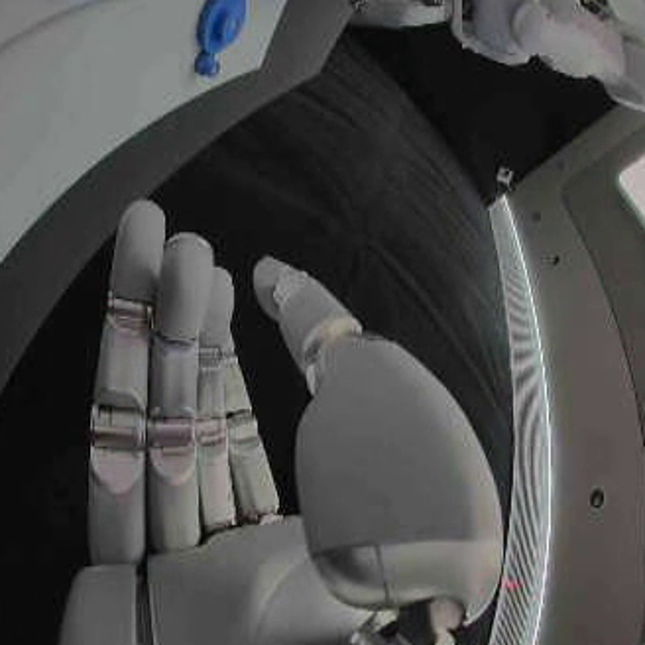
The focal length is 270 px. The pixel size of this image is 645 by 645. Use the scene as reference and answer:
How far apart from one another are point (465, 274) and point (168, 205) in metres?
1.343

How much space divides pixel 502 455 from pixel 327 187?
119.0 centimetres

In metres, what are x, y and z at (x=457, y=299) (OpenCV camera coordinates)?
(0.623, -0.096, 1.156)

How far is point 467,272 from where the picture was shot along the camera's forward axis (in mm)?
1326

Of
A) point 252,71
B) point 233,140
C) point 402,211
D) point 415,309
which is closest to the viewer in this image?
point 252,71

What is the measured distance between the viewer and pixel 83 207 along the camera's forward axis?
0.546 ft

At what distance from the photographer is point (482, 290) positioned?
1393 millimetres

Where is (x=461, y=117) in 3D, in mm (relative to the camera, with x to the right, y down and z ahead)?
(1251, -1463, 1977)

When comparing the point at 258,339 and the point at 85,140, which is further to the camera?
the point at 258,339

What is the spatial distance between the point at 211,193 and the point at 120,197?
1.546 ft

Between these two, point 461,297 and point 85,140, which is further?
point 461,297

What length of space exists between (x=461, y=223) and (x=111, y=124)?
1.762 m

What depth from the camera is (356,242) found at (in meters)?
0.884

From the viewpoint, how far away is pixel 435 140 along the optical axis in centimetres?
190.3

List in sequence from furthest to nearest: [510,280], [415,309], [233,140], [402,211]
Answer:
[510,280] > [402,211] > [415,309] > [233,140]

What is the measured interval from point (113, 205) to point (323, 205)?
0.717 m

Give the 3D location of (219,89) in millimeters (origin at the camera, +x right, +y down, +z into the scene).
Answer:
(-122, -248, 282)

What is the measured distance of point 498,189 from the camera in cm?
211.7

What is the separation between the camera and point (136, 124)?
0.576ft

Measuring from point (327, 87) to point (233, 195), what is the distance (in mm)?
954

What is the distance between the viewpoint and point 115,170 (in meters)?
0.186

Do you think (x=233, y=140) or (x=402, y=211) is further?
(x=402, y=211)

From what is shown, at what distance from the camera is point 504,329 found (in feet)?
4.716
